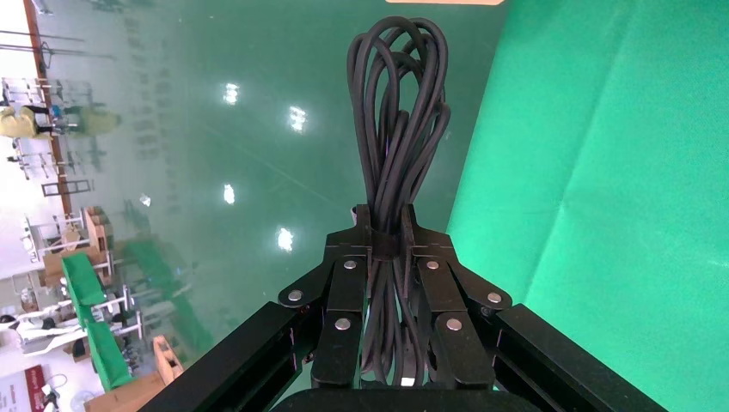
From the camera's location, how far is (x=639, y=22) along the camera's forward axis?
29.3 centimetres

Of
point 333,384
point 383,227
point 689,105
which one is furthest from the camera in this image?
point 689,105

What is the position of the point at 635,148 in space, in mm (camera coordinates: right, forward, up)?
(225, 309, 52)

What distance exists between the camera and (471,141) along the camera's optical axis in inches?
16.09

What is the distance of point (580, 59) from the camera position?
0.322 m

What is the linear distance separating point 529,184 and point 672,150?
115mm

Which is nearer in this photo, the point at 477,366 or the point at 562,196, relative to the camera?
the point at 477,366

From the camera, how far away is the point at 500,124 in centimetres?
38.2

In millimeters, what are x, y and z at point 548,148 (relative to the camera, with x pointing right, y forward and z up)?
(174, 355, 60)

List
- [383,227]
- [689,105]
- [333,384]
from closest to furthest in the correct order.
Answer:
[333,384] < [383,227] < [689,105]

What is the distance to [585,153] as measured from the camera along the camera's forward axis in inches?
13.14

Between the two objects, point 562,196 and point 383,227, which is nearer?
point 383,227

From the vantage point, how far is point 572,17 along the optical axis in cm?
32.1

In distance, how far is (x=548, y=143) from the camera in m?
0.354

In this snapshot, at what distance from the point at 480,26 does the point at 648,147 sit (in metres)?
0.191

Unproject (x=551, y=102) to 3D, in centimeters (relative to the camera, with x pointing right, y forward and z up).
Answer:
(17.2, 34.5, 10.0)

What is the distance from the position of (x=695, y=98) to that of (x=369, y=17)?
35.0 centimetres

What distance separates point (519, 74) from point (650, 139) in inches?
4.92

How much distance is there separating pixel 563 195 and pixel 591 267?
7.2cm

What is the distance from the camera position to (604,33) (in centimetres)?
30.8

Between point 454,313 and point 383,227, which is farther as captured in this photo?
point 383,227

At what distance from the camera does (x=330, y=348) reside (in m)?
0.085
